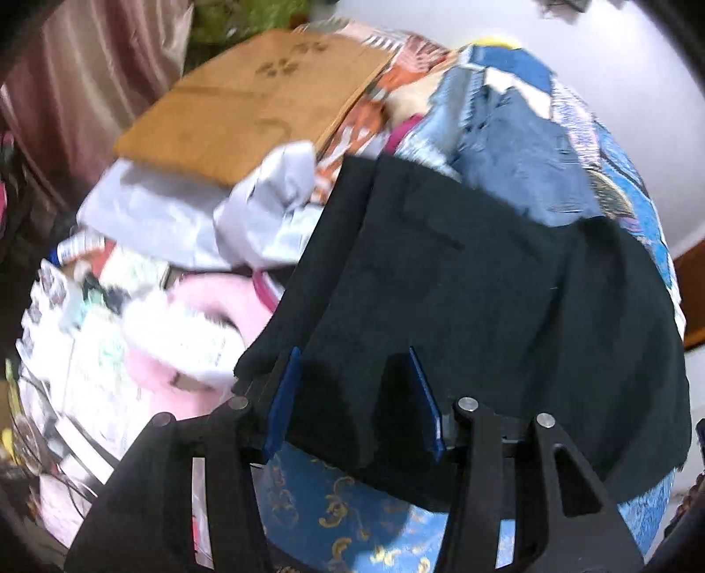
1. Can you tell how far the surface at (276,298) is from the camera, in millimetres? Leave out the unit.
253
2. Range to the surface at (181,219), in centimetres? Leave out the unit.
31.7
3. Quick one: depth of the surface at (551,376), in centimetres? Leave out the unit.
11.3
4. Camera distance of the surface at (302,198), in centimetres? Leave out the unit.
27.7
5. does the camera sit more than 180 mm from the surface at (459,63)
Yes
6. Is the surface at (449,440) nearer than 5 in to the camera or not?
Yes
